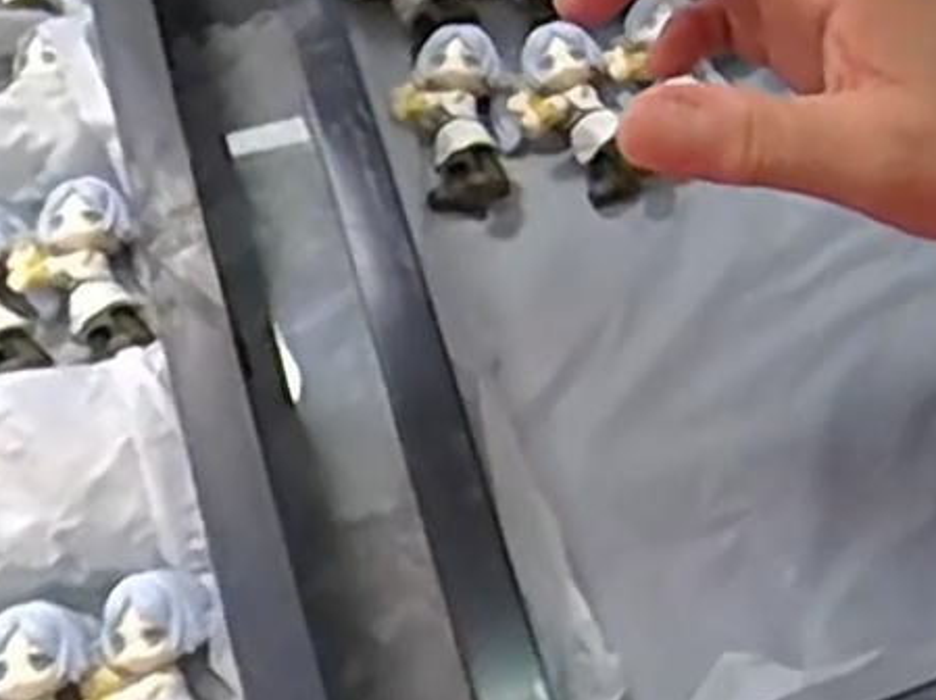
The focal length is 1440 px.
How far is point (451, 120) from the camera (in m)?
0.477
